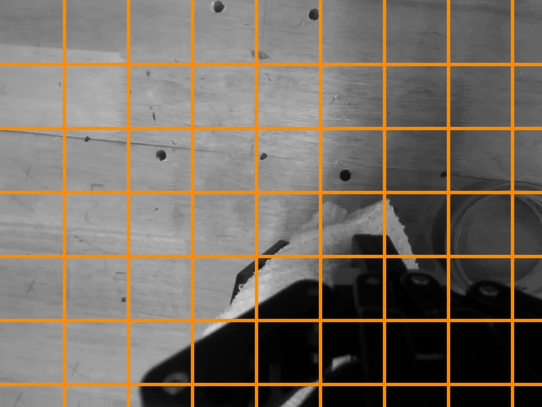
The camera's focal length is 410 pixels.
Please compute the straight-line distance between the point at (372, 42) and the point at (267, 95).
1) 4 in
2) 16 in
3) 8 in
1) 4 in

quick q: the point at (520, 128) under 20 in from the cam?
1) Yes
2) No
1) Yes

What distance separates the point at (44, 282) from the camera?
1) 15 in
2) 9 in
1) 15 in

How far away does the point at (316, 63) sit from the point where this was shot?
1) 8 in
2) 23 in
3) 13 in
3) 13 in

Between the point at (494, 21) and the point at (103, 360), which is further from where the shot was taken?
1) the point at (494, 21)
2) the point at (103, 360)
2) the point at (103, 360)

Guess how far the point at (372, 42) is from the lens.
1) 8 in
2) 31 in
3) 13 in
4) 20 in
3) 13 in

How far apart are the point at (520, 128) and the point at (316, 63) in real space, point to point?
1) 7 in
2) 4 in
1) 7 in

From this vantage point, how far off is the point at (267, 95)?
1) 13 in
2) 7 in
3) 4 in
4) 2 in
1) 13 in

